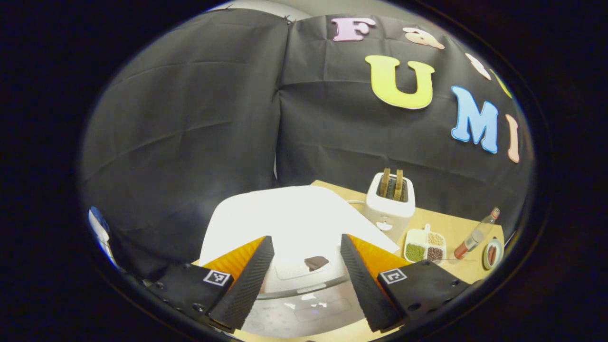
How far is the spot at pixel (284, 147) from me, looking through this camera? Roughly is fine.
I'd say 80 centimetres.
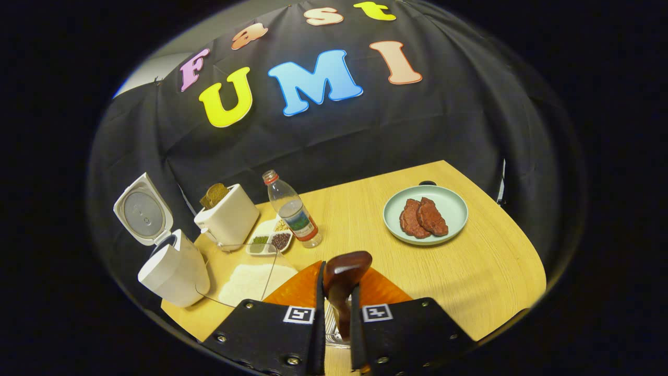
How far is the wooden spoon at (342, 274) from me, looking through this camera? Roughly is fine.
I'd say 9 centimetres.
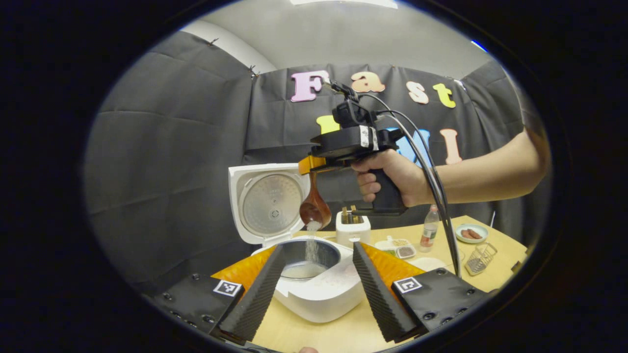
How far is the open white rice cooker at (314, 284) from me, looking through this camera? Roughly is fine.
I'd say 24 centimetres.
